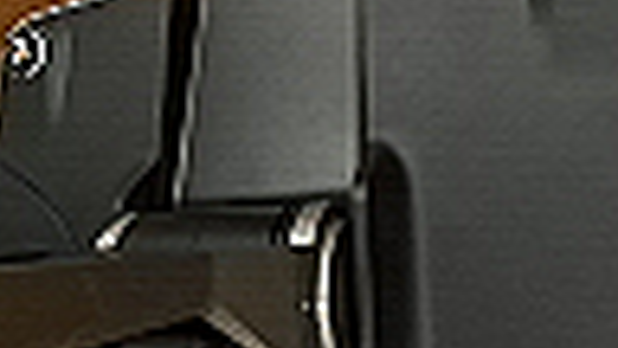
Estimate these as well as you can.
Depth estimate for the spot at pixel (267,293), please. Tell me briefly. Looks like 0.31 metres.
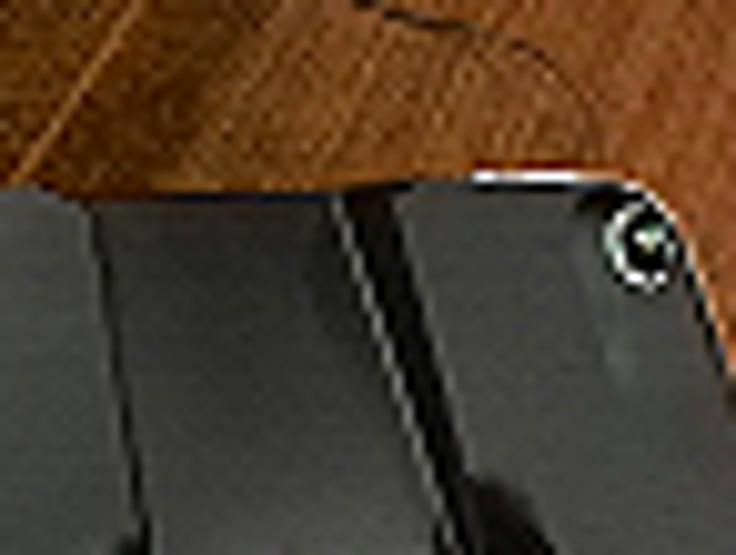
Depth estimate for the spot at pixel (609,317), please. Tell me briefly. Looks like 0.62 metres.
